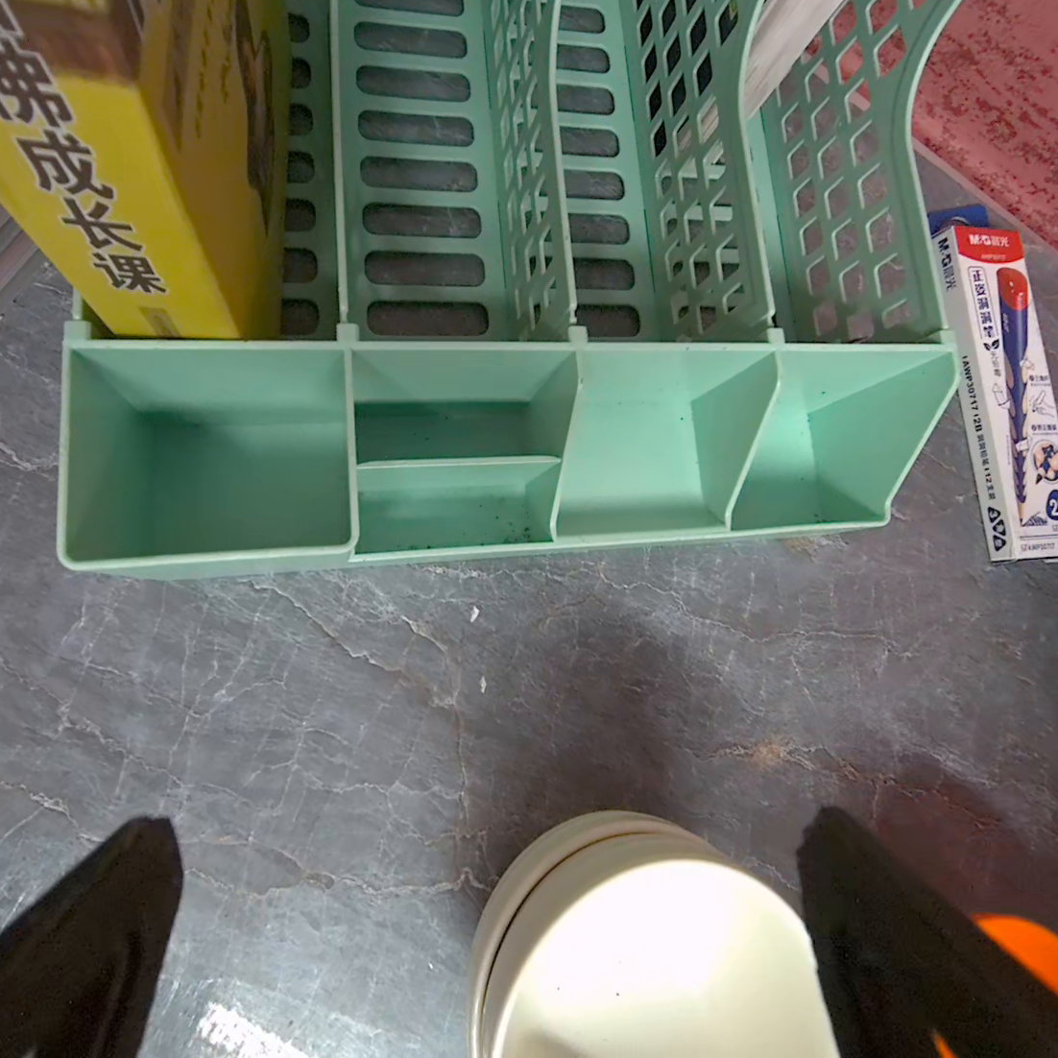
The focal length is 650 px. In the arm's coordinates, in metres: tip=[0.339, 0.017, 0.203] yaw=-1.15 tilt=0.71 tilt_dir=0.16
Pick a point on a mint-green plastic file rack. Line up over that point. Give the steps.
Mint-green plastic file rack: pixel (591, 359)
Spot straight below the gripper: (390, 700)
Gap right in the image ≈ 0.064 m
Gap up in the image ≈ 0.119 m
Image right, in the arm's axes = (cos(yaw), sin(yaw)) = (cos(-1.15), sin(-1.15)) = (0.408, -0.913)
Image up, in the arm's axes = (-sin(yaw), cos(yaw)) = (0.913, 0.408)
Move = gap right * image right + gap up * image up = 0.064 * (0.408, -0.913) + 0.119 * (0.913, 0.408) = (0.135, -0.010) m
Goal = tip + move = (0.339, 0.017) + (0.135, -0.010) = (0.474, 0.007) m
Length of the move = sqrt(0.135^2 + (-0.010)^2) = 0.135 m
Lined up to begin with (within 0.02 m)? 0.135 >= 0.02, so no
